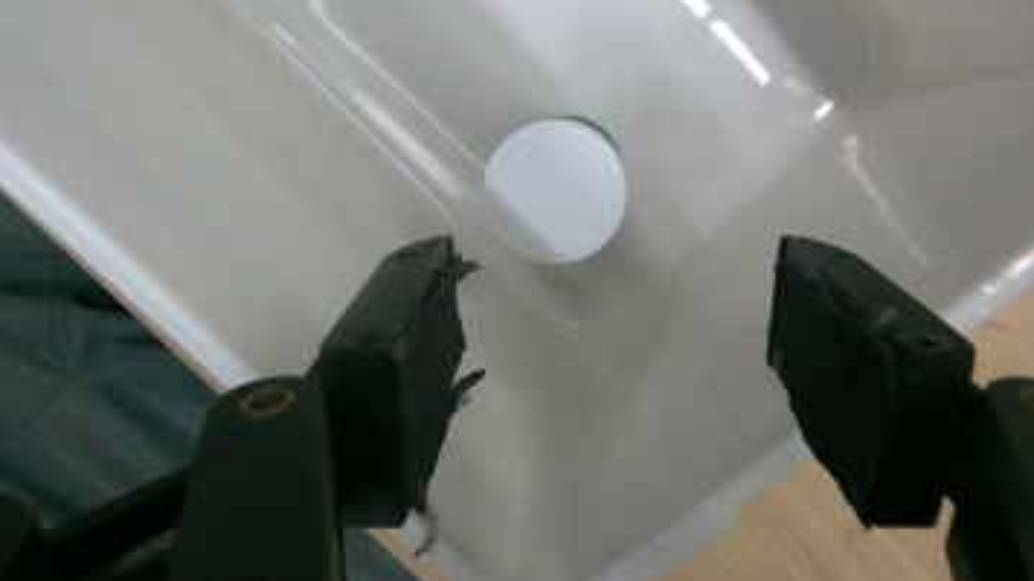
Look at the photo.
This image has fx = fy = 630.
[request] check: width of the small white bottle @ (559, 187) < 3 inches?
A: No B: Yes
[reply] B
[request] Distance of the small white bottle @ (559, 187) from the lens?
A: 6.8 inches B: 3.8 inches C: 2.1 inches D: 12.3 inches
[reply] A
